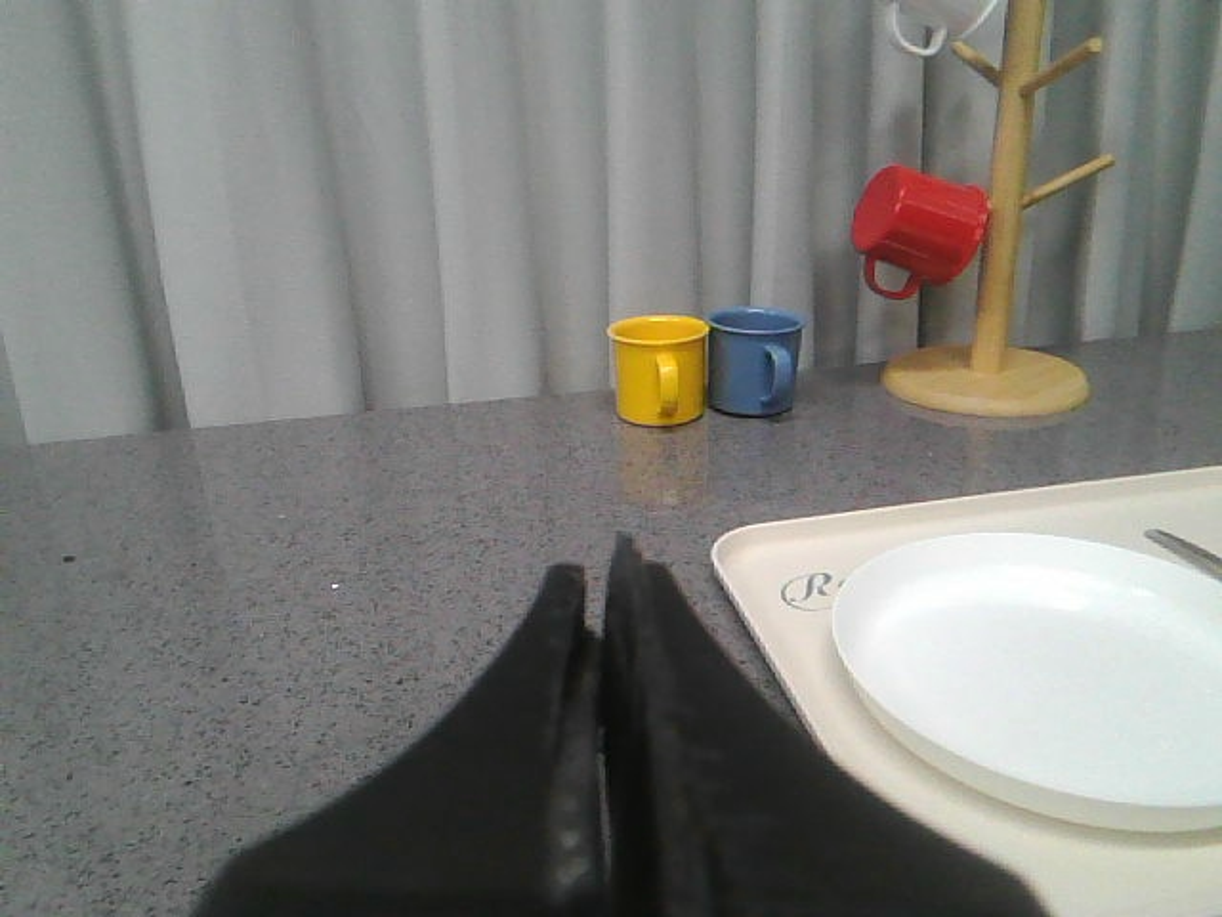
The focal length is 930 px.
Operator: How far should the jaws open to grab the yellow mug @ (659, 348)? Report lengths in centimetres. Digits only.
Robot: 6.5
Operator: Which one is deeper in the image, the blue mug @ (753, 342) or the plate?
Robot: blue mug
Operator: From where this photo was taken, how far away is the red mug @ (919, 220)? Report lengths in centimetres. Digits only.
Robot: 65.8
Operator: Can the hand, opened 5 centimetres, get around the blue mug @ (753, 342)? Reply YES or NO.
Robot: NO.
